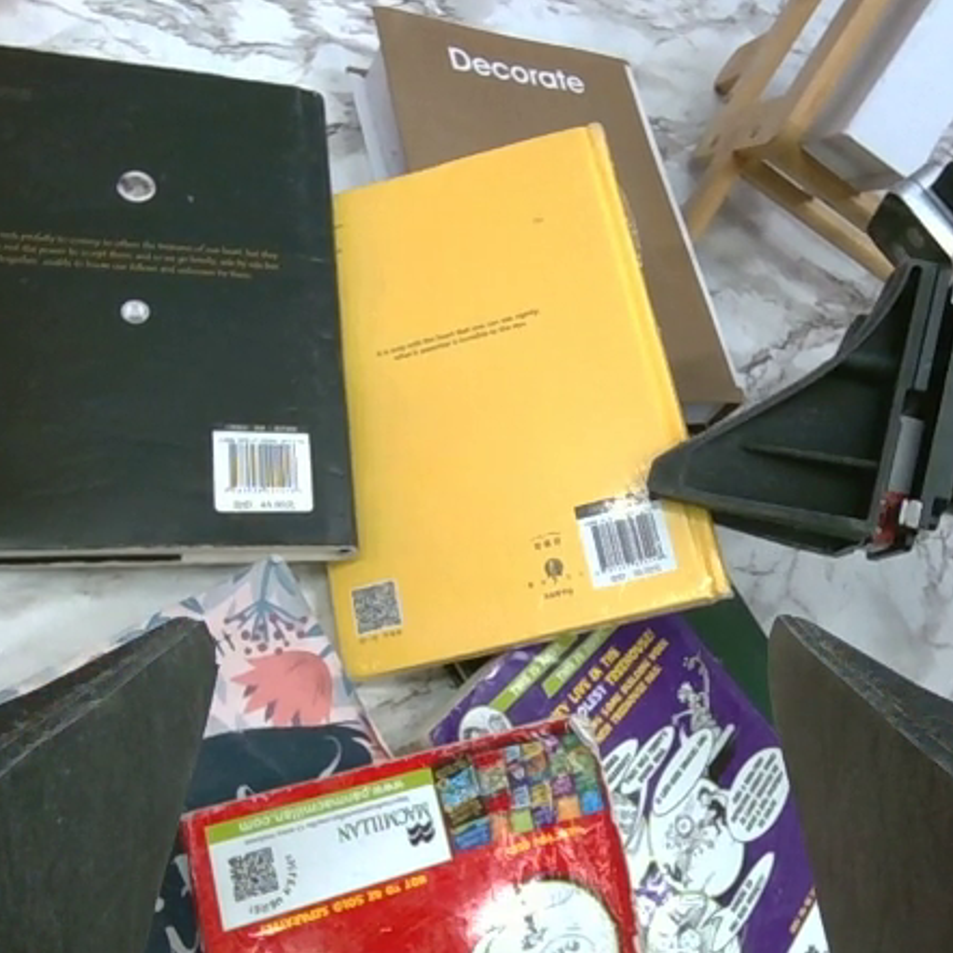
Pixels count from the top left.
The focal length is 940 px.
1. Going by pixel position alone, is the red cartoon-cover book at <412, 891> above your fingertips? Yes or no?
no
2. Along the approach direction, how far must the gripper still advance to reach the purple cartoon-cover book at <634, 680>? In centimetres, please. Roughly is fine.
11
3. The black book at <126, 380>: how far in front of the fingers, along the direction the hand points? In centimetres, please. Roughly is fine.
18
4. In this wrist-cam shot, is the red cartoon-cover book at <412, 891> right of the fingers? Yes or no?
no
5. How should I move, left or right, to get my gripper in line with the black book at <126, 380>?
left
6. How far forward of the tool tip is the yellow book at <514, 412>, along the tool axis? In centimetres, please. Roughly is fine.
19
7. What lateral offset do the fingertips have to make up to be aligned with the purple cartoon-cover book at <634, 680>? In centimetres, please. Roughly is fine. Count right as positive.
+5
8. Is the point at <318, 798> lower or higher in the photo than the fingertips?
lower
